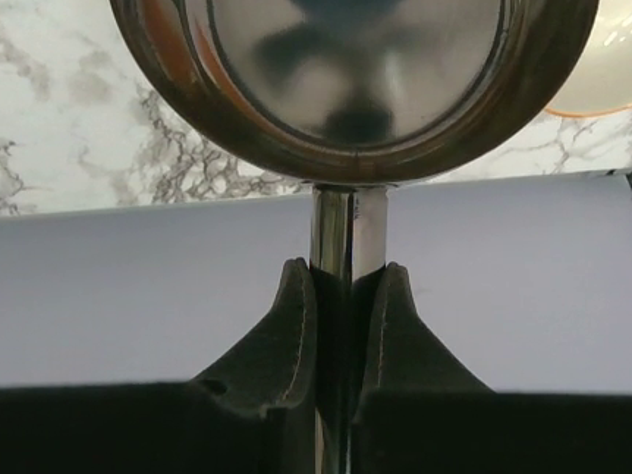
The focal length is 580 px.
Which one is more in the foreground, point column 147, row 228 or point column 371, row 253?
Point column 371, row 253.
Please tell me the depth of point column 302, row 84 as seen from the camera. Measure in mm.
Approx. 128 mm.
Work out whether point column 405, row 344 or point column 406, row 63 is the more distant one.
Point column 406, row 63.
Quick one: depth of point column 217, row 93? Measure in mm.
Approx. 129 mm.
What distance is there between point column 217, row 93 and point column 324, row 62? Measure in mm.
Approx. 25 mm.
